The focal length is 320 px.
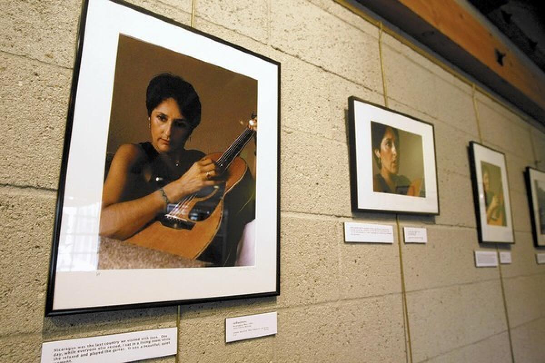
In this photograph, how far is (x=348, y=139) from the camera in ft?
4.10

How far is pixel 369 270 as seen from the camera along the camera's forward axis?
1203mm

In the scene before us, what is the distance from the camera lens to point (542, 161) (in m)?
2.66

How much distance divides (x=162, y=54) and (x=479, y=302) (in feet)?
6.20

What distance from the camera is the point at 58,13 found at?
2.44 feet

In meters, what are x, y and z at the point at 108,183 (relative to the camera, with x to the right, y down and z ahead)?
(-0.37, 0.00, 0.72)

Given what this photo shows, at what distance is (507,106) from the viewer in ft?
7.82

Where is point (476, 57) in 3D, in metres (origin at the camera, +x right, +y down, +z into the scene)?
(1.21, -0.74, 1.89)

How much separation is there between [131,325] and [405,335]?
106cm

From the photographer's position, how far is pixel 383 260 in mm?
1261

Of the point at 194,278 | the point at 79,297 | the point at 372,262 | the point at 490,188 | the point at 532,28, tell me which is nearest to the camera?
the point at 79,297

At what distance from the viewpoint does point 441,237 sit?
155 centimetres

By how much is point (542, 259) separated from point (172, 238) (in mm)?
2698

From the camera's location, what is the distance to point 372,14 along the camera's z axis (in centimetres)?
151

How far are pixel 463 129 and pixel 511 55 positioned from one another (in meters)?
0.94

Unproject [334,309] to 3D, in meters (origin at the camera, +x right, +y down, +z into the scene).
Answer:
(0.21, 0.43, 1.08)

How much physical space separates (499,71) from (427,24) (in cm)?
84

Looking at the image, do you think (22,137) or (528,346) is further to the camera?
(528,346)

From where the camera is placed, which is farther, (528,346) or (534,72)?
(534,72)

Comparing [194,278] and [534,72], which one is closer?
[194,278]

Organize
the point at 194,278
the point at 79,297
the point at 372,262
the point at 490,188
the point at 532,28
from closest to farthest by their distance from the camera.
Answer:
1. the point at 79,297
2. the point at 194,278
3. the point at 372,262
4. the point at 490,188
5. the point at 532,28

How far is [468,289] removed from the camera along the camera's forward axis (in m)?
1.64

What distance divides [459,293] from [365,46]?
4.19 ft
